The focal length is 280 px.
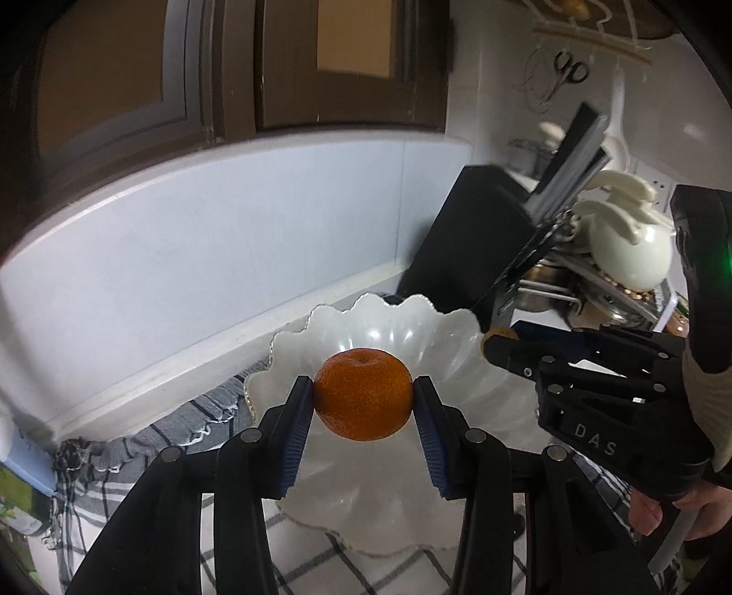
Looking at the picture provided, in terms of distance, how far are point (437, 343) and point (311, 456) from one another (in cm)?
19.4

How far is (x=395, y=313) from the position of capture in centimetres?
34.2

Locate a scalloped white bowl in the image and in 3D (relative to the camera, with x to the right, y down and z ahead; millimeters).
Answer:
[458, 339], at (114, 34, 323)

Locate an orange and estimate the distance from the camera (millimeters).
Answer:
(364, 393), 106 millimeters

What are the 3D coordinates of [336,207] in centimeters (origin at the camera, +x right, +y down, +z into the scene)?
(-3.1, -12.4, 31.9)

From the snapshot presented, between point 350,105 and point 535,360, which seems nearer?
point 535,360

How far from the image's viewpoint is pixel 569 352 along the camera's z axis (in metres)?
0.134

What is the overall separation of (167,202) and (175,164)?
4.7 centimetres

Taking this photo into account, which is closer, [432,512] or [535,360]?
[535,360]

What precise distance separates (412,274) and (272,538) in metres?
0.366

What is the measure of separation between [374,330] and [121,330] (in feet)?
0.954

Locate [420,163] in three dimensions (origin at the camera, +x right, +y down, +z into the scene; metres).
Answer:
(0.084, -0.215, 0.363)

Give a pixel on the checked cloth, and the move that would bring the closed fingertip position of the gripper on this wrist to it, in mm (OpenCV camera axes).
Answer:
(183, 426), offset (-204, 96, 122)

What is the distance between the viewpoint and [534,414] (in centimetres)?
22.3

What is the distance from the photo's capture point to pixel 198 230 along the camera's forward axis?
22.6cm

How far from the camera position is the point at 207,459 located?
6.4 cm

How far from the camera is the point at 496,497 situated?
0.165ft

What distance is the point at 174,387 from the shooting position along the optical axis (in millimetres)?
265

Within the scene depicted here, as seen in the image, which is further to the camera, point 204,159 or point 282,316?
point 282,316

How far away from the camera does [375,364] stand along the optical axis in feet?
0.381
